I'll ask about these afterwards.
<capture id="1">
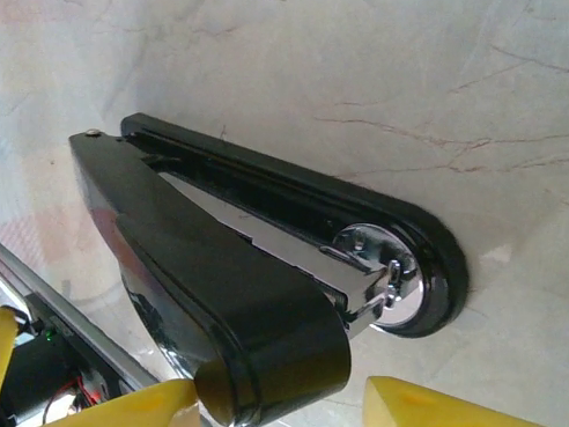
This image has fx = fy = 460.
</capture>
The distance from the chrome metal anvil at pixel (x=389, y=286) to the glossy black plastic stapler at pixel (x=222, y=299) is 49 millimeters.
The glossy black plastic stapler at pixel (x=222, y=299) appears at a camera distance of 85 millimeters.
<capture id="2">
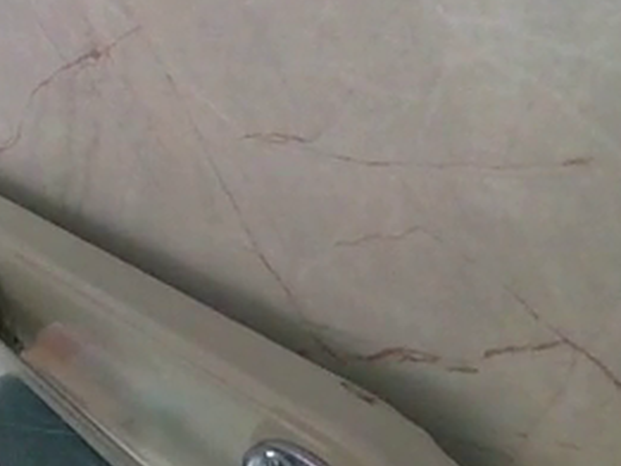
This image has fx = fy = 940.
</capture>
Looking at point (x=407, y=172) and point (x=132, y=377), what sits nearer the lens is point (x=407, y=172).
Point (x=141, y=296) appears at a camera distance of 135 millimeters.
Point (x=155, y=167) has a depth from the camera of 137 millimeters.
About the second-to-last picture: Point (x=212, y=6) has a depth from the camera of 144 millimeters.
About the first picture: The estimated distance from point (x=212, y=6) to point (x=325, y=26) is 46 millimeters.
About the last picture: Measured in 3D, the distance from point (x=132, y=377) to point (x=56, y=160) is 43 millimeters.
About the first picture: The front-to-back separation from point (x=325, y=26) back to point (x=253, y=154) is 33 millimeters.
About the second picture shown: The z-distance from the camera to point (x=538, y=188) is 89 millimeters.
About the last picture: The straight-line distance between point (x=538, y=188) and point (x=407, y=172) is 16 millimeters.
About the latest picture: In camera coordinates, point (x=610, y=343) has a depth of 88 millimeters.
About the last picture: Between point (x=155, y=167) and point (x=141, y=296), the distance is 19 millimeters.
